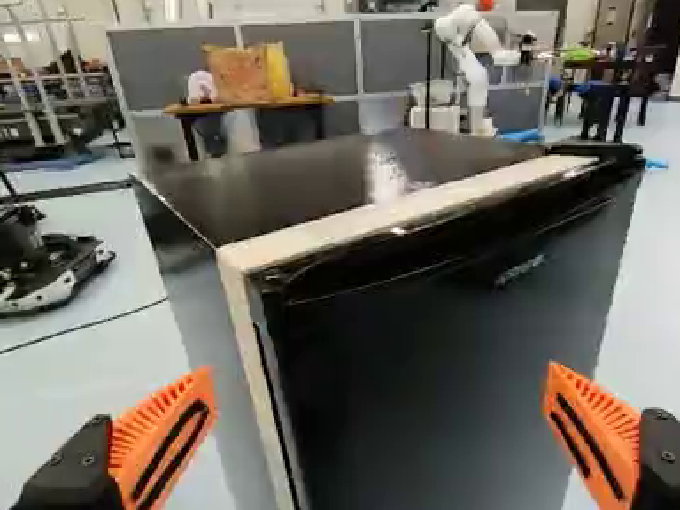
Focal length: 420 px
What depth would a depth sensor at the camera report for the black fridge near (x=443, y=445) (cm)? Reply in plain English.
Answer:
Looking through the camera, the black fridge near (x=443, y=445) is about 37.6 cm away.
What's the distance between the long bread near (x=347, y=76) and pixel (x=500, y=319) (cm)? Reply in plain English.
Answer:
I don't see the long bread anywhere in the frame.
